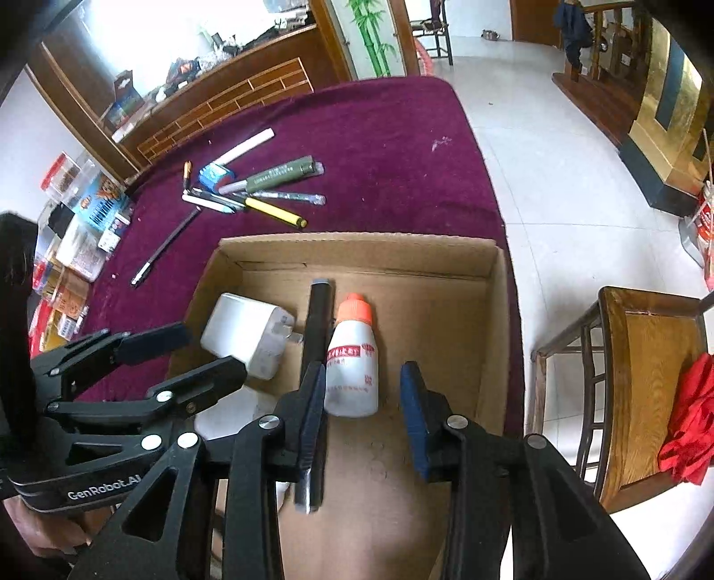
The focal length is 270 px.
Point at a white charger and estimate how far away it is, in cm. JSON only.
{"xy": [248, 341], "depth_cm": 16.1}
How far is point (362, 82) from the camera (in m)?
0.337
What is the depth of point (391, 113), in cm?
28.5
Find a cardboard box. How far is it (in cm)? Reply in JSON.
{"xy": [357, 238], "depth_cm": 15.7}
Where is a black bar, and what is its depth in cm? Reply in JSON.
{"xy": [319, 321], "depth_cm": 17.1}
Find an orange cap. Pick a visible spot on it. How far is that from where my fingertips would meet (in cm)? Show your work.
Where the fingertips would meet: at (361, 377), depth ≈ 12.9 cm
Orange cap: at (354, 309), depth ≈ 16.1 cm
Ahead = object depth − fingertip depth = 16.1 − 12.9 = 3.2 cm
Right of the fingertips ≈ -0.3 cm
Down from the fingertips ≈ -3.2 cm
Straight-line distance = √(ahead² + right² + down²) = √(3.2² + (-0.3)² + (-3.2)²) = 4.5 cm
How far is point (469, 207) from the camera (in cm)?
20.0
